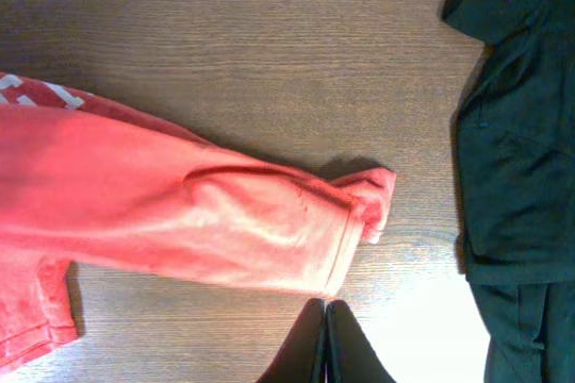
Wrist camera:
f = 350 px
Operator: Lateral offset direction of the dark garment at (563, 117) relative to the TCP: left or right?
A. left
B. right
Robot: B
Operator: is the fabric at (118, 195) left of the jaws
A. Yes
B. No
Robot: A
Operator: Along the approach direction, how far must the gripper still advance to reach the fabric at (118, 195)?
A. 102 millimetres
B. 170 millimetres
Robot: B
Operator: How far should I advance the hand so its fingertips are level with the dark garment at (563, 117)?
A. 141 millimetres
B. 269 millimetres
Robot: B
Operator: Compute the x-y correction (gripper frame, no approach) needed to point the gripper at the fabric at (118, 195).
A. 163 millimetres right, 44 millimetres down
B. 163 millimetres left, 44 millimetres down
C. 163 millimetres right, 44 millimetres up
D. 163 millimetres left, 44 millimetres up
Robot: B
